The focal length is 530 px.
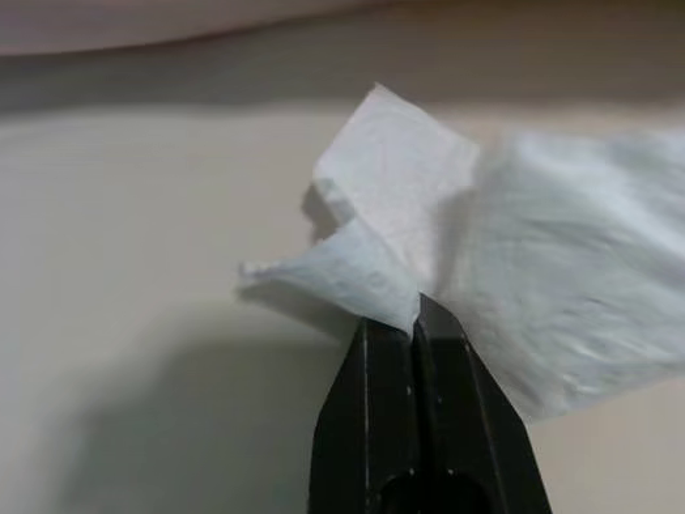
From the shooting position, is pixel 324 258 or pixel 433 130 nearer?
pixel 324 258

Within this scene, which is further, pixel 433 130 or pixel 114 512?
pixel 433 130

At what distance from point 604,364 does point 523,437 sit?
2.3 centimetres

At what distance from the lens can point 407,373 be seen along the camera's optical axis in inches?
2.98

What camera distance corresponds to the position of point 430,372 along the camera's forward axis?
0.075 meters

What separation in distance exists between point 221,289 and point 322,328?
0.079 ft

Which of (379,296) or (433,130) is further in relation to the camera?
(433,130)

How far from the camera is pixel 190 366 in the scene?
0.100 metres

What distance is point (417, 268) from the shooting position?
100mm

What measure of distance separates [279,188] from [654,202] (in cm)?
7.3

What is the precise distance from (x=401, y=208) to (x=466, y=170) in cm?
1.6

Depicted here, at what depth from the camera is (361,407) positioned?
2.75 inches

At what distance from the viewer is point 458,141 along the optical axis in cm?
11.0

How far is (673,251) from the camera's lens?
85 millimetres

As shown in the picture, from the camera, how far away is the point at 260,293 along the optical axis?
105 millimetres

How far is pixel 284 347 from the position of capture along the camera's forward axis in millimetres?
98

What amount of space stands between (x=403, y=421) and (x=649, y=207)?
0.181 ft

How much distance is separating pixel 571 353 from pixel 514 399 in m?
0.012

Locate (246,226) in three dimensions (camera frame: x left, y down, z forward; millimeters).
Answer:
(20, -6, 113)

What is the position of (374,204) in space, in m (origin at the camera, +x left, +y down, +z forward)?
(-0.006, -0.010, 0.105)

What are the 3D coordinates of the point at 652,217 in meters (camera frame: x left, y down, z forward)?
(-0.051, -0.006, 0.086)
